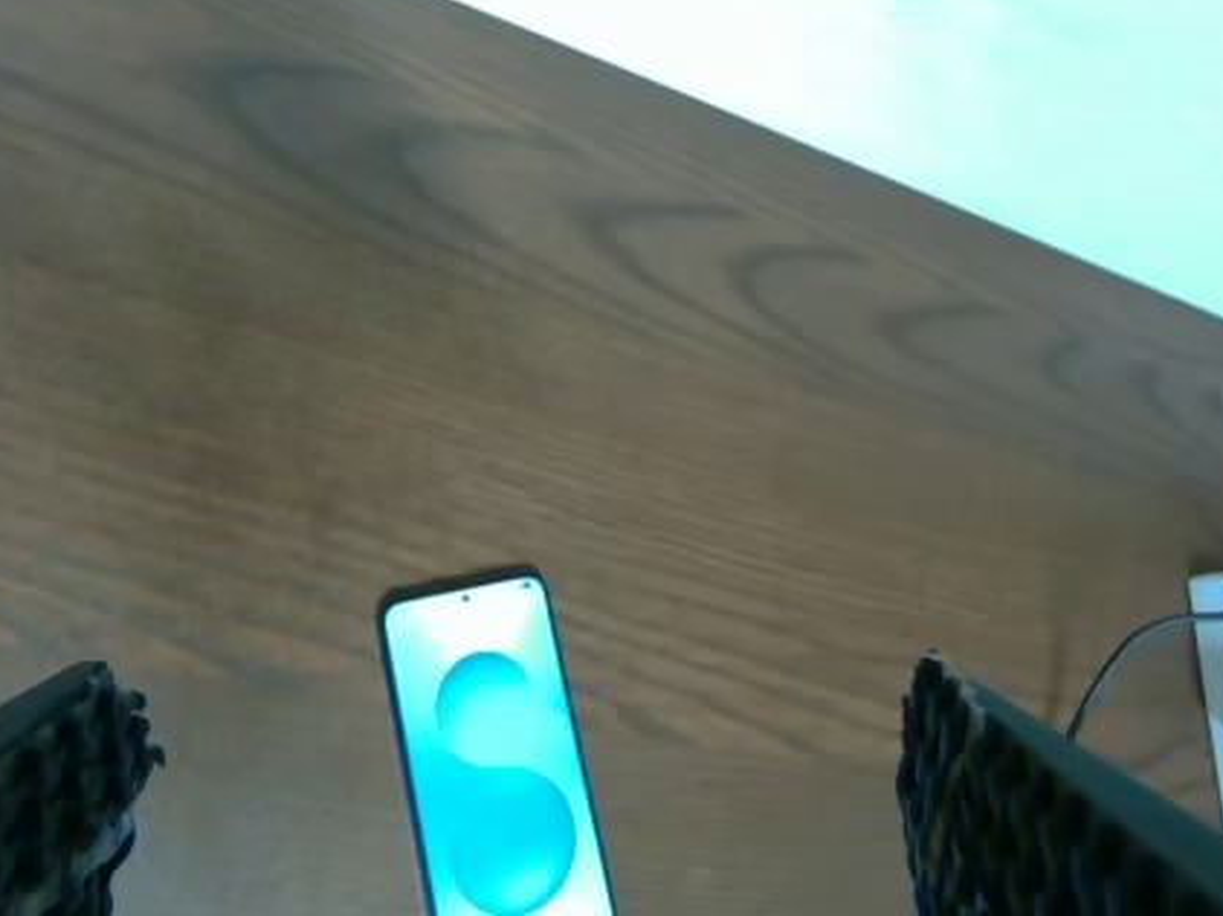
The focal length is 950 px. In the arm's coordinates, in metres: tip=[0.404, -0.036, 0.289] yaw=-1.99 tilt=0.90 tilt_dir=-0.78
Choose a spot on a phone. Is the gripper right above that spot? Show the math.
Phone: pixel (508, 839)
Where the gripper would land: (199, 744)
Gap right in the picture ~ 0.120 m
Gap up in the picture ~ -0.034 m
Picture right, in the arm's axes = (cos(yaw), sin(yaw)) = (cos(-1.99), sin(-1.99)) = (-0.407, -0.913)
Picture up, in the arm's axes = (-sin(yaw), cos(yaw)) = (0.913, -0.407)
Move = gap right * picture right + gap up * picture up = 0.120 * (-0.407, -0.913) + (-0.034) * (0.913, -0.407) = (-0.080, -0.096) m
Target = tip + move = (0.404, -0.036) + (-0.080, -0.096) = (0.324, -0.132) m
Distance to move = sqrt((-0.080)**2 + (-0.096)**2) = 0.125 m
Lined up (within 0.02 m)? 0.125 >= 0.02, so no
